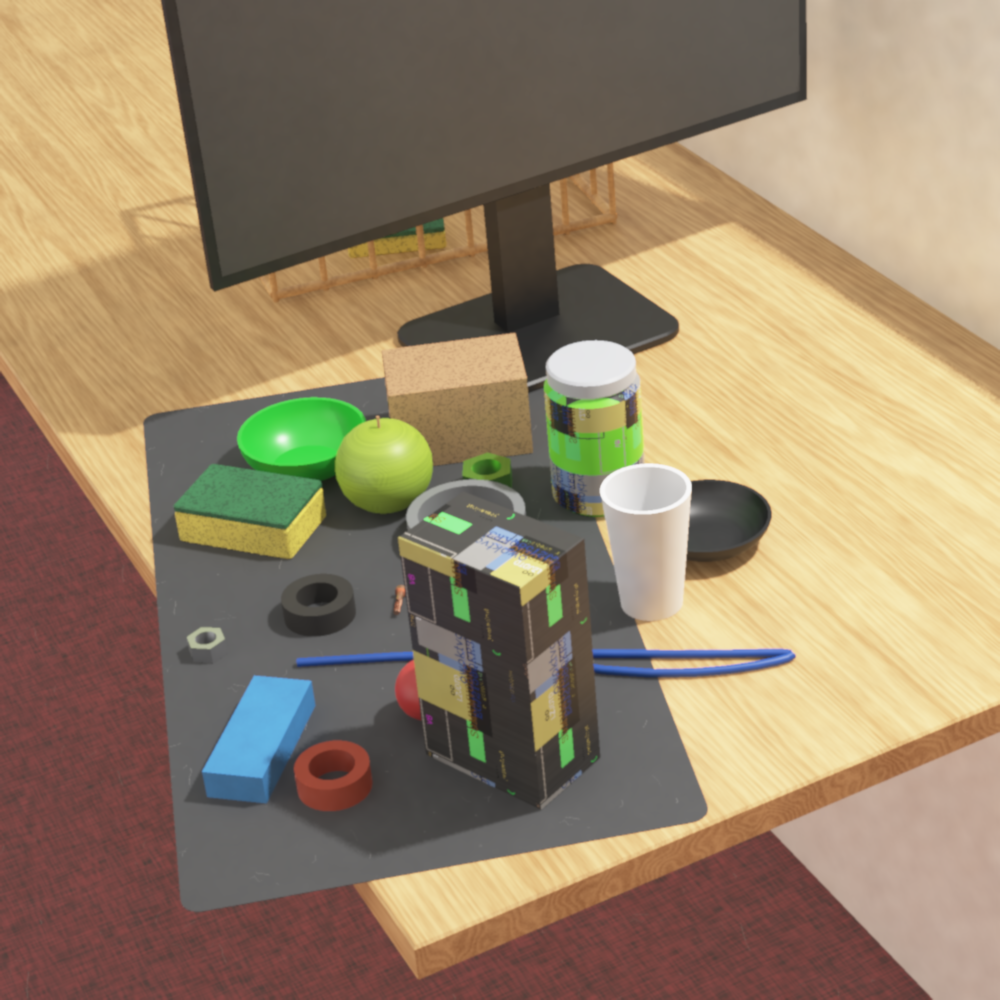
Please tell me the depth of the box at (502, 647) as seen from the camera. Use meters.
About 1.42 m.
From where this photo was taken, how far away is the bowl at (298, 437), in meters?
About 1.89 m.
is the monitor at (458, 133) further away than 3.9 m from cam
No.
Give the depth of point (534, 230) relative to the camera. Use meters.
About 1.97 m.
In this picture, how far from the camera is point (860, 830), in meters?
About 2.47 m.
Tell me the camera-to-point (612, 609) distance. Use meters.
About 1.66 m.
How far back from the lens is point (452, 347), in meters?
About 1.87 m.
